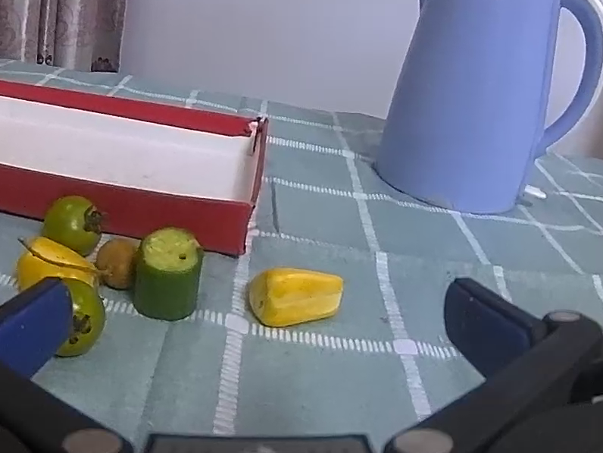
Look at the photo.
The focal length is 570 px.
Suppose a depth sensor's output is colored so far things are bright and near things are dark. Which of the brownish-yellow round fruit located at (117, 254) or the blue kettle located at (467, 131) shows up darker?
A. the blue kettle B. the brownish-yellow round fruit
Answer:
B.
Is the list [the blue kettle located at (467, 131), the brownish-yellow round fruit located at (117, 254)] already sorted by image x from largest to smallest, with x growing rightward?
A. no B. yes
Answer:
B.
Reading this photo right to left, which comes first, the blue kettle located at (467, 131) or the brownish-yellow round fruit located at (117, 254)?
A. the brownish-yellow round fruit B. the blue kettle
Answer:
B.
